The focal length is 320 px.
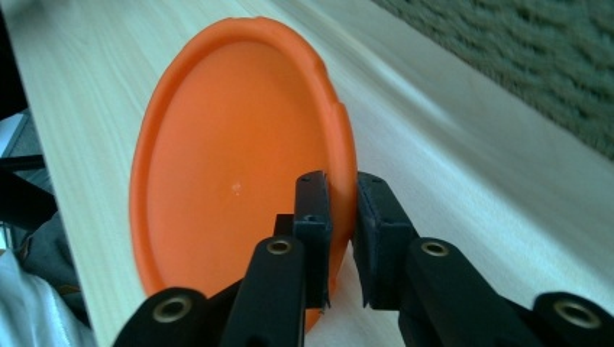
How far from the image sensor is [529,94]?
0.144 m

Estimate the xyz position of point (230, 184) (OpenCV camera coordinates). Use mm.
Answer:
(-39, 5, 166)

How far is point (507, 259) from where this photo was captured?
0.132 metres

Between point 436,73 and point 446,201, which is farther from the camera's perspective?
point 436,73

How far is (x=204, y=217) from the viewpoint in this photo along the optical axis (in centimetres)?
17.0

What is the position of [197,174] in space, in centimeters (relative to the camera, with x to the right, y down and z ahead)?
(-6.1, 0.0, 17.7)

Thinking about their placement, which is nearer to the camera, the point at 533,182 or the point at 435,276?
the point at 435,276

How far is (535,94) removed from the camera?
14.1 centimetres

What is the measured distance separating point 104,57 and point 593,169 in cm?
33.4

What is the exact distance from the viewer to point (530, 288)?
12.6 cm

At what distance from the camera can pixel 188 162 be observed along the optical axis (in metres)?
0.182

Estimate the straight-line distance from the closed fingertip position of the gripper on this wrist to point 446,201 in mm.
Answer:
67

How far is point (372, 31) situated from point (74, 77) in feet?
0.816

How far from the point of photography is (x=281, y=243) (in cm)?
7.3

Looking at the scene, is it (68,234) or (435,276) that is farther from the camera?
(68,234)

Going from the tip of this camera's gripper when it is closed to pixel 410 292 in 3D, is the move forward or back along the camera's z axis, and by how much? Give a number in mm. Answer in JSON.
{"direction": "back", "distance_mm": 42}

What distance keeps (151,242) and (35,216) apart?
394 mm

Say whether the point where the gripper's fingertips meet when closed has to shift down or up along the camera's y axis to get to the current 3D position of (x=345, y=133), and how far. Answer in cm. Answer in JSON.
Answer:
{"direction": "up", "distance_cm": 2.1}

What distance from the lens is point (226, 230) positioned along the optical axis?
0.162 m

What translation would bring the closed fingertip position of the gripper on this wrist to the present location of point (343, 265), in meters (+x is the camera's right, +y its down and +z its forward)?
(0.009, 0.034, 0.034)

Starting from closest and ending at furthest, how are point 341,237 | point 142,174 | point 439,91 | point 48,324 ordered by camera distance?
point 341,237 < point 439,91 < point 142,174 < point 48,324

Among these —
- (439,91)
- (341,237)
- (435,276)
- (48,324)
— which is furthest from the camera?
(48,324)

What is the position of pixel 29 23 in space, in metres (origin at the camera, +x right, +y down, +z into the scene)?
(-0.281, -0.154, 0.318)

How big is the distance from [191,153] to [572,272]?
0.188m

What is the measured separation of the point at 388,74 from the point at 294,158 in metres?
0.084

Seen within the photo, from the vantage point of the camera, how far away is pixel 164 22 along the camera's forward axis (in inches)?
10.05

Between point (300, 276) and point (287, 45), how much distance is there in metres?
0.086
